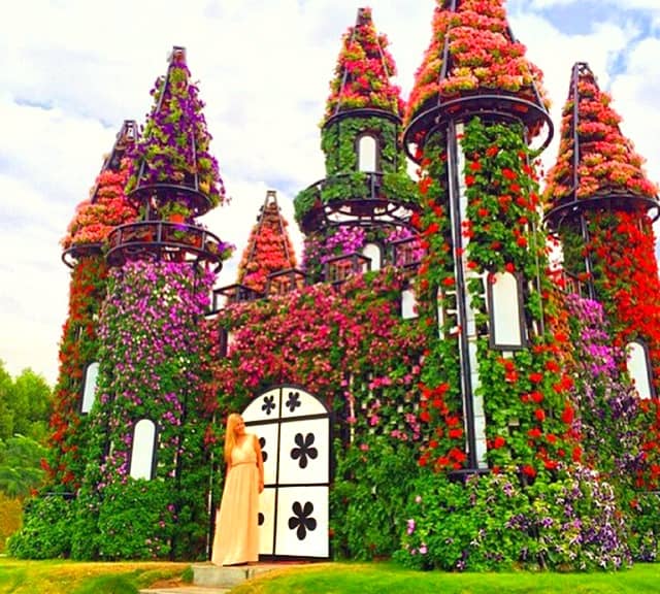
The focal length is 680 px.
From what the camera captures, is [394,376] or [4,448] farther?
[4,448]

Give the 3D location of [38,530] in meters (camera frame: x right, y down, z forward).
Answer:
(-6.32, 5.07, 14.84)

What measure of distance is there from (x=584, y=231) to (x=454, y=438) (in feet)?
25.0

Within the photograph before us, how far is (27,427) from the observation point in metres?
39.9

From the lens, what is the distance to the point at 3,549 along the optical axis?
69.4 feet

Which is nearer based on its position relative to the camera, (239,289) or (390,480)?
(390,480)

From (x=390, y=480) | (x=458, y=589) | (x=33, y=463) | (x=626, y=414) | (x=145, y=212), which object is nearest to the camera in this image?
(x=458, y=589)

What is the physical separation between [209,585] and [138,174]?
10.1m

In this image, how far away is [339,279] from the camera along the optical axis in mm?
14000

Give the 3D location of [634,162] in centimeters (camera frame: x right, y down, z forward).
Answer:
(708, -313, 1591)

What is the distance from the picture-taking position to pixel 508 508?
9414 mm

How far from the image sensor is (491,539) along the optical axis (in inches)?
360

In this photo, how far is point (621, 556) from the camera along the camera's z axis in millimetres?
9820

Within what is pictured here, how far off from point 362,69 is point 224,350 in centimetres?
1040

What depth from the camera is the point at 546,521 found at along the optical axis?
927 centimetres

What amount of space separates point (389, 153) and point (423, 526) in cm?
1299

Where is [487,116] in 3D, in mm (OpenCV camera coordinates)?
(2749, -3163, 11961)

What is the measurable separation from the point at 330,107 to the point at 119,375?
10.7 meters

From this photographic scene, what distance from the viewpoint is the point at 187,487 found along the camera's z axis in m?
14.1

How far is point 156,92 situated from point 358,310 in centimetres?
887

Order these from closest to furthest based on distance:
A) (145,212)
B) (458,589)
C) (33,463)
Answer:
1. (458,589)
2. (145,212)
3. (33,463)

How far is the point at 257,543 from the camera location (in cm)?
1141

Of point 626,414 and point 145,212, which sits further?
point 145,212
